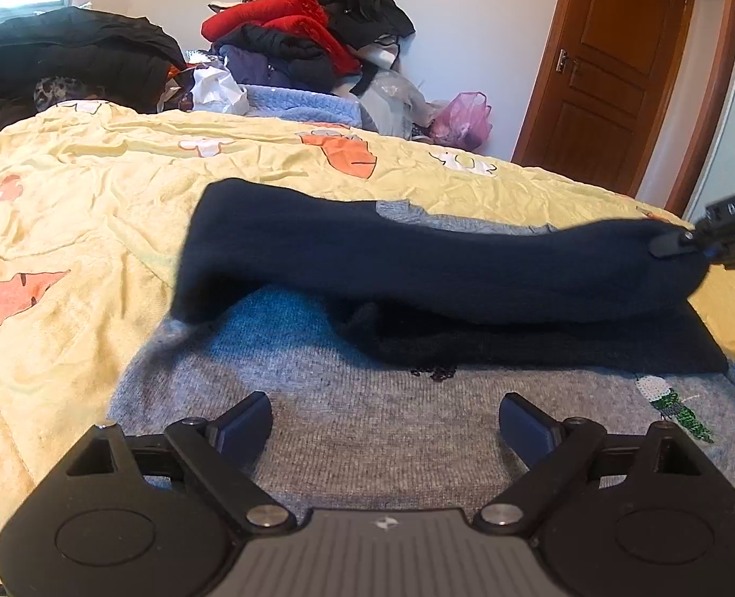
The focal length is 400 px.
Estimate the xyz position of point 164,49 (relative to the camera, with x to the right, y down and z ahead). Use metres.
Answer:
(-0.400, -0.483, 0.590)

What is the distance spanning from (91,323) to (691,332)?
0.401 m

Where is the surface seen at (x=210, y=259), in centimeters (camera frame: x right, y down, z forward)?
(-7.5, -1.8, 17.9)

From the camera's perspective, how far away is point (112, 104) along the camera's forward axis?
1.545 ft

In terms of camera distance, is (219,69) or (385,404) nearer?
(385,404)

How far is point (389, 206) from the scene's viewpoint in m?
0.333

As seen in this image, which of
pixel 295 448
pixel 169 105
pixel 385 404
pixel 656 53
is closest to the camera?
pixel 295 448

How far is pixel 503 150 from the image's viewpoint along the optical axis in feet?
7.122

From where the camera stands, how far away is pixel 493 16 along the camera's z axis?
174.2cm

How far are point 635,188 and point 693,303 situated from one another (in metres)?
2.396

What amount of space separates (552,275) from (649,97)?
2597mm

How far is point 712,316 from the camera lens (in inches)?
12.22

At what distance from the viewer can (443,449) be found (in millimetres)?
146

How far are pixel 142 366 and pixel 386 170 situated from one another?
1.139 ft

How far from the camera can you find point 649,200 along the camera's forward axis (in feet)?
6.688

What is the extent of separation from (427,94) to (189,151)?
79.54 inches

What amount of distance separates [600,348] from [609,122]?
2434 millimetres

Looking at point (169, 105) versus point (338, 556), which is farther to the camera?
point (169, 105)

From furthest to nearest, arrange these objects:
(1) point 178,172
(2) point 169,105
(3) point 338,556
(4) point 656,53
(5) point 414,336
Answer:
(4) point 656,53
(2) point 169,105
(1) point 178,172
(5) point 414,336
(3) point 338,556

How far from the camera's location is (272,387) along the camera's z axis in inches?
6.14

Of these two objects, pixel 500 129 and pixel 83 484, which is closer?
pixel 83 484

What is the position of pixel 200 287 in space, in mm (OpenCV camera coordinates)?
(-77, -5, 174)

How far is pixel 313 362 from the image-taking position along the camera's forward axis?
0.560ft
